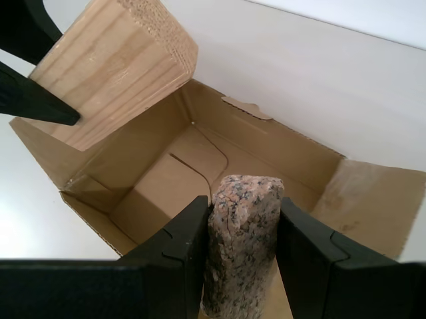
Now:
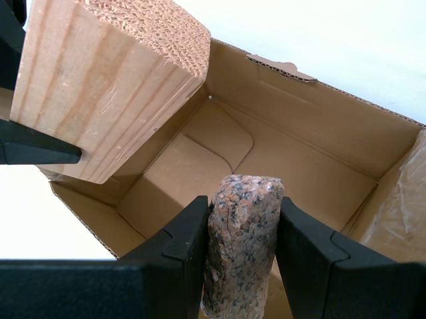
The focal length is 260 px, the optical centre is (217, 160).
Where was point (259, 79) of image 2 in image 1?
[231, 114]
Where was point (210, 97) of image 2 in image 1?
[192, 123]
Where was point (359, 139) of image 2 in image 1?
[306, 163]
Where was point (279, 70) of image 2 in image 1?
[244, 111]
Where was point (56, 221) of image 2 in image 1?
[53, 227]
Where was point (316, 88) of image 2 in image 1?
[273, 125]
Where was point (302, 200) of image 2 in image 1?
hidden
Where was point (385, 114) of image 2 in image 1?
[319, 147]
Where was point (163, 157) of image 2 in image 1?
[151, 172]
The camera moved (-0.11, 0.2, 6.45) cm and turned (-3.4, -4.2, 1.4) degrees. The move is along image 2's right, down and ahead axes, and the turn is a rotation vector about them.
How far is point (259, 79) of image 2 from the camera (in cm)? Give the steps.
Same point in image 1: (231, 114)
Lens distortion: small
Without the rotation = (231, 114) rotated by (3.4, 4.2, -1.4) degrees = (249, 97)
Disparity in y = 97 - 79 = 18 px
Pixels from centre = 97 - 160 = -63 px
Depth = (focal length · move down - pixels from centre · move ahead) / disparity = (260 · 0.2 - (-63) · 6.45) / 18 = (52 - (-406.35)) / 18 = 458.35 / 18 = 25.5 cm
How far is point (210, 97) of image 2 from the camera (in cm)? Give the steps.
Same point in image 1: (192, 123)
Lens distortion: small
Without the rotation = (192, 123) rotated by (3.4, 4.2, -1.4) degrees = (210, 108)
Disparity in y = 108 - 97 = 11 px
Pixels from centre = 108 - 160 = -52 px
Depth = (focal length · move down - pixels from centre · move ahead) / disparity = (260 · 0.2 - (-52) · 6.45) / 11 = (52 - (-335.4)) / 11 = 387.4 / 11 = 35.2 cm
